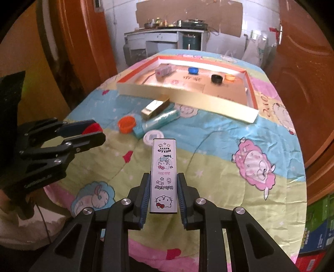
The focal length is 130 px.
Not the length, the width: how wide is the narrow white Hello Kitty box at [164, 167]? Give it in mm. 24 millimeters wide.
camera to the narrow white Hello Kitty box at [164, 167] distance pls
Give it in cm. Estimated at 12.2 centimeters.
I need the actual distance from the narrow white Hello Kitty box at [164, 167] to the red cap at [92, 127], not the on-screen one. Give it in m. My estimate is 0.110 meters.
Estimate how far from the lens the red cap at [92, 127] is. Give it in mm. 152 millimeters.
